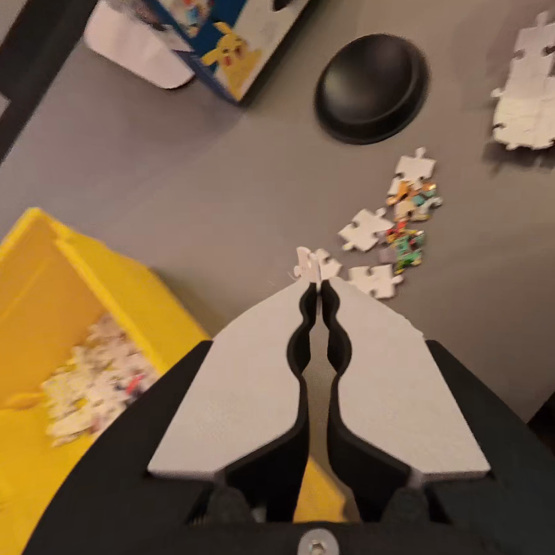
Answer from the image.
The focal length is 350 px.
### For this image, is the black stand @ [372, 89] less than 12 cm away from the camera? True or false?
false

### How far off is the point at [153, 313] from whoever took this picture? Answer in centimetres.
Somewhere near 25.2 cm.

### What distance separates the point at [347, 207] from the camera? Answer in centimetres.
It's roughly 27.8 cm from the lens.

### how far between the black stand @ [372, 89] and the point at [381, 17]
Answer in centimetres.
The distance is about 7.4 cm.

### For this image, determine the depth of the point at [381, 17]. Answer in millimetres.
It's about 300 mm away.

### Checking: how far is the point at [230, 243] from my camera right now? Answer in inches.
The point at [230, 243] sits about 12.4 in away.

